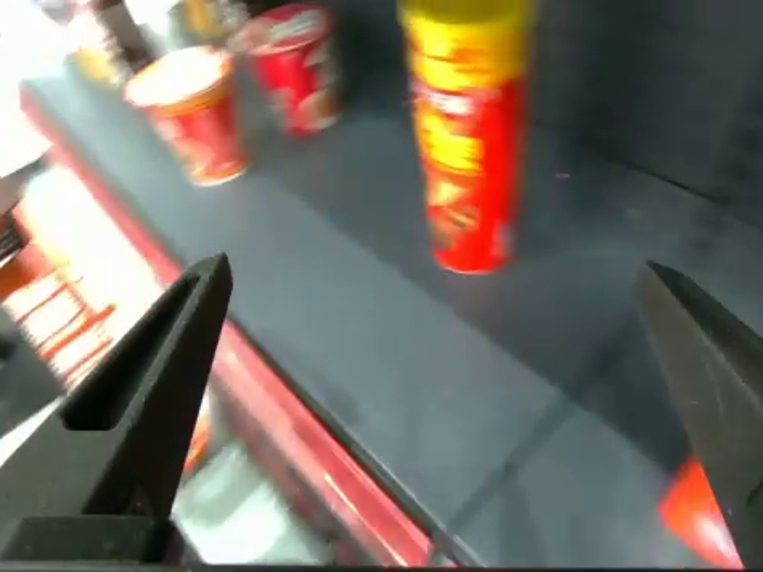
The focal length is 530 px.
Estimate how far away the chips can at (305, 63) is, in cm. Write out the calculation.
Actual size ≈ 7.7 cm
Opposite edges: (265, 87), (332, 48)
Apparent size = sqrt((332 - 265)^2 + (87 - 48)^2) = 78 px
Depth = focal length * actual size / apparent size = 530 * 7.7 / 78 = 52.3 cm
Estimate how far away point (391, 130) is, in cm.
53.7
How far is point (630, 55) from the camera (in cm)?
34.4
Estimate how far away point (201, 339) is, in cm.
10.6
